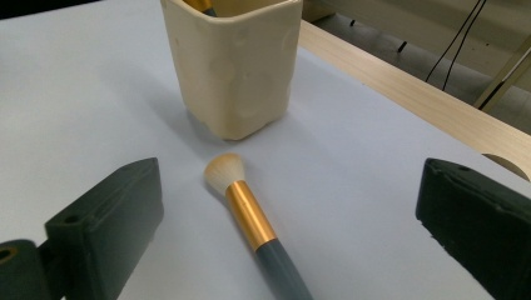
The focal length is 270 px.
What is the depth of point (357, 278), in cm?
16.7
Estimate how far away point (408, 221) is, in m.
0.194
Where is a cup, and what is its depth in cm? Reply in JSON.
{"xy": [232, 61], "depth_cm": 17.4}
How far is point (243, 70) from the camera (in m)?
0.183
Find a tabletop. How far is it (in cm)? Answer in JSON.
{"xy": [80, 80], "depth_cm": 28.8}
